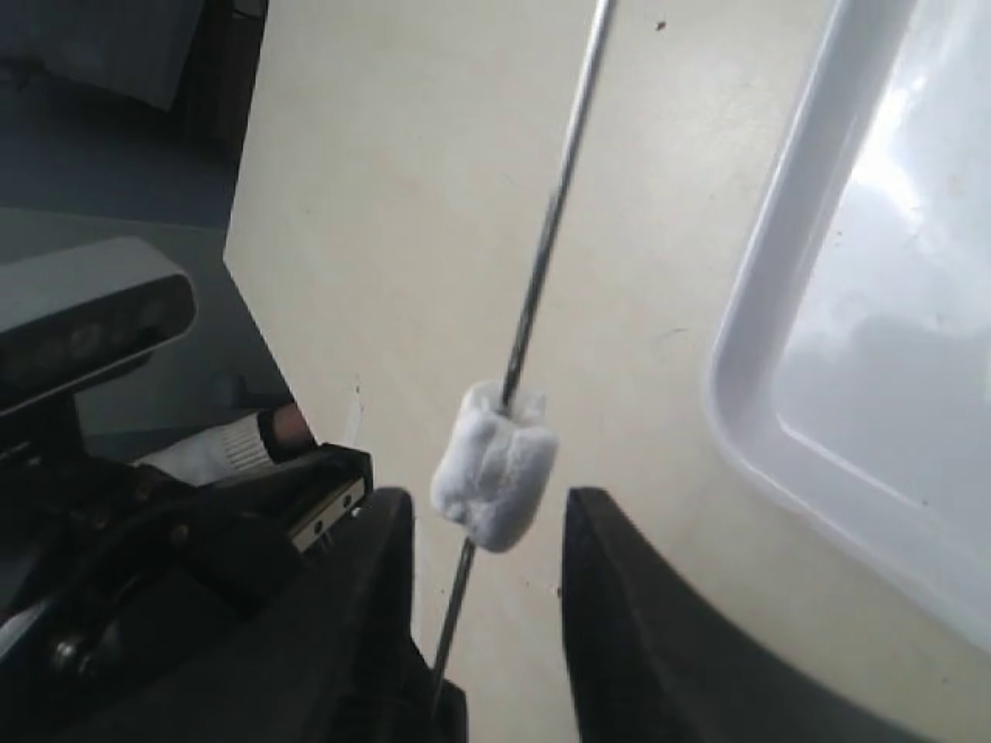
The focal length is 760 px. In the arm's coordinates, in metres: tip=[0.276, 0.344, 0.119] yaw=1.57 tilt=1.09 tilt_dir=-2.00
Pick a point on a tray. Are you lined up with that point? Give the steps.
Tray: pixel (847, 386)
Where the gripper would land if lowered straight down: (941, 485)
Gap right in the image: about -0.025 m
Gap up in the image: about 0.023 m
Image right, in the arm's axes = (cos(yaw), sin(yaw)) = (cos(1.57), sin(1.57)) = (0.001, 1.000)
Image up, in the arm's axes = (-sin(yaw), cos(yaw)) = (-1.000, 0.001)
Move = gap right * image right + gap up * image up = -0.025 * (0.001, 1.000) + 0.023 * (-1.000, 0.001) = (-0.023, -0.025) m
Goal = tip + move = (0.276, 0.344) + (-0.023, -0.025) = (0.253, 0.319) m
Distance to move = sqrt((-0.023)^2 + (-0.025)^2) = 0.034 m
Lined up (within 0.02 m)? 0.034 >= 0.02, so no
